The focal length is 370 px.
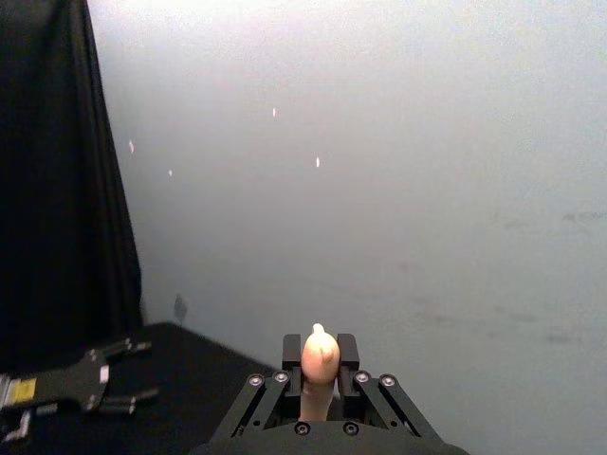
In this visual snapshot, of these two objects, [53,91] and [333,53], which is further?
[53,91]

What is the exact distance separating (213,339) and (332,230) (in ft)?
1.428

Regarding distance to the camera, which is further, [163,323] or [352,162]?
[163,323]

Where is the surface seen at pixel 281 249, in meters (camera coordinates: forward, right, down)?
(0.613, -0.033, 0.036)

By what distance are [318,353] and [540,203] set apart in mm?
310

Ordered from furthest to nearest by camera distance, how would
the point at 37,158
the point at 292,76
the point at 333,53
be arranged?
1. the point at 37,158
2. the point at 292,76
3. the point at 333,53

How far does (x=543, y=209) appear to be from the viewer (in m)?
0.349

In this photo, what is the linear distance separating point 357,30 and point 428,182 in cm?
20.6

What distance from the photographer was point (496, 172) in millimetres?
372

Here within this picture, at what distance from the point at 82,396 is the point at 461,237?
44.4 centimetres

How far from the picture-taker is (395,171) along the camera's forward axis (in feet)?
1.469

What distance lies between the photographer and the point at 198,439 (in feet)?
1.650

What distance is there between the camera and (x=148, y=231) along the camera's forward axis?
0.947 m

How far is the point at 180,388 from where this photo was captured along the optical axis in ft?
2.077

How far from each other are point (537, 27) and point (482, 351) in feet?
1.072

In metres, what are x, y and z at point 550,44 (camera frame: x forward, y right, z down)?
(0.325, 0.219, -0.162)

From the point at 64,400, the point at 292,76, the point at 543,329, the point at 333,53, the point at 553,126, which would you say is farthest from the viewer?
the point at 292,76

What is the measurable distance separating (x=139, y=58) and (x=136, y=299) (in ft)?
2.043

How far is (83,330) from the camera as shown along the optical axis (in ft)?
3.254

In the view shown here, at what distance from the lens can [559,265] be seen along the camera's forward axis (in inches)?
13.72

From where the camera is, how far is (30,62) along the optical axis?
0.900 m

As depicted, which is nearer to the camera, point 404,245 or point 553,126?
point 553,126

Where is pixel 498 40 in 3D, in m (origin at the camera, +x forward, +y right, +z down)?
(0.351, 0.187, -0.178)
